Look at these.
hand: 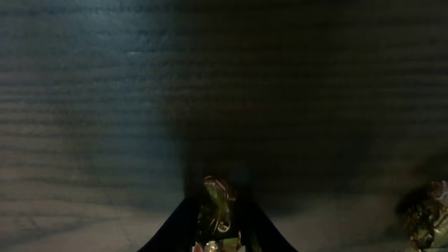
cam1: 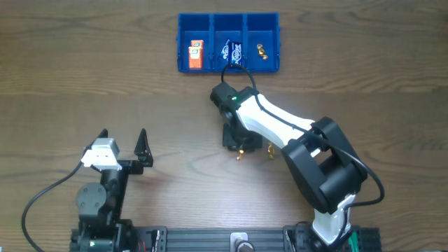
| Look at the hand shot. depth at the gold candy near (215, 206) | 8.7 cm. |
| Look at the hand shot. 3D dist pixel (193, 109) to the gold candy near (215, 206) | 4.0 cm. |
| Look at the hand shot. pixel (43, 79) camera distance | 6.5 cm. |
